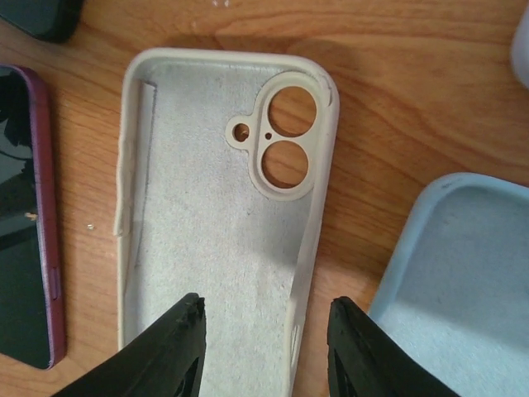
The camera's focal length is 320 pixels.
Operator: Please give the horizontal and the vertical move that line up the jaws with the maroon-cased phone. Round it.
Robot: 9 cm left; 5 cm up
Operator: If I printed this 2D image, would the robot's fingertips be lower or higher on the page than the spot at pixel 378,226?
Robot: lower
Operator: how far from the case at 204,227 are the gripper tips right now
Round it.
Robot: 4 cm
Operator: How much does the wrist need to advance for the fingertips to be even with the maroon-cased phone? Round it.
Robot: 6 cm
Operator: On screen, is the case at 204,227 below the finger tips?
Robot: no
